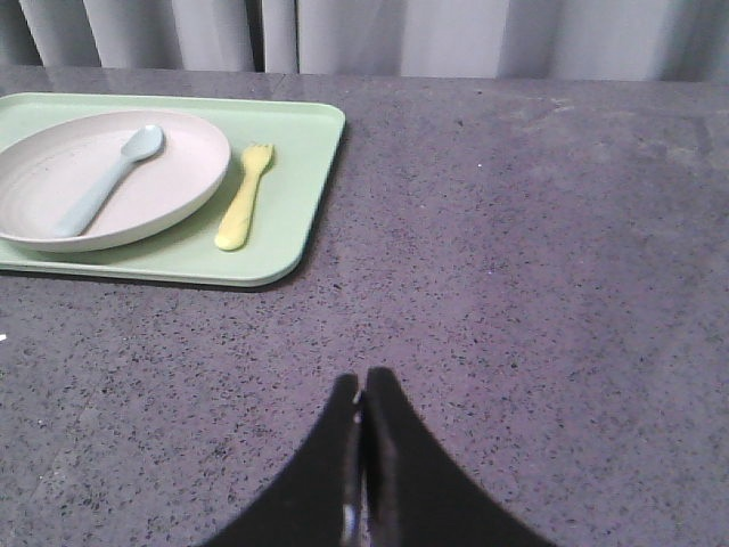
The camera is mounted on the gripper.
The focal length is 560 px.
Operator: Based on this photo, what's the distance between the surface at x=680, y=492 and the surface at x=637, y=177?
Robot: 287 millimeters
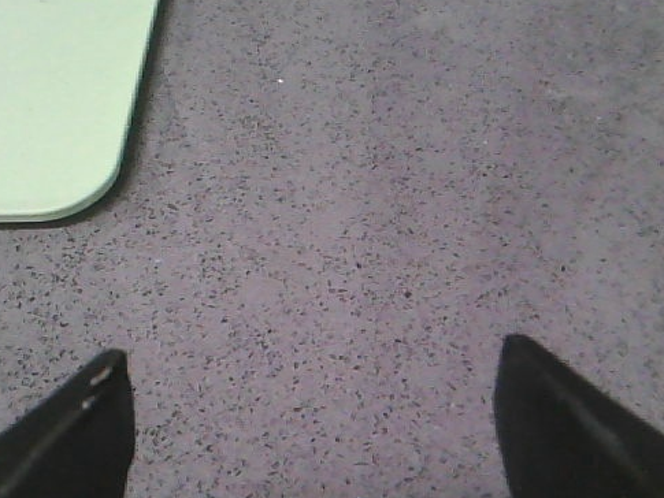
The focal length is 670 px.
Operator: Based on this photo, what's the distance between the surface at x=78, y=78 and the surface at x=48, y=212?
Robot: 115 millimeters
